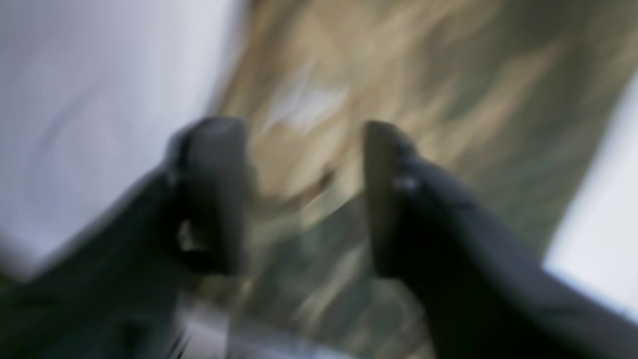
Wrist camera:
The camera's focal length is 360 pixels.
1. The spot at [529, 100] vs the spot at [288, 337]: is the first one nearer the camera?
Yes
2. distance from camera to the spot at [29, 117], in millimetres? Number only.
261
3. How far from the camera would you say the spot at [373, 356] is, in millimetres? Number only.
262
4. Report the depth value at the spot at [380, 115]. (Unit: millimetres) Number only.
237
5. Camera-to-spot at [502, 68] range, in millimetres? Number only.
229
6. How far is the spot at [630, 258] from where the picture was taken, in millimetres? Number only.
242
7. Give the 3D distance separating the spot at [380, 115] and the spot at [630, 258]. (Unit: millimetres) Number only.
186
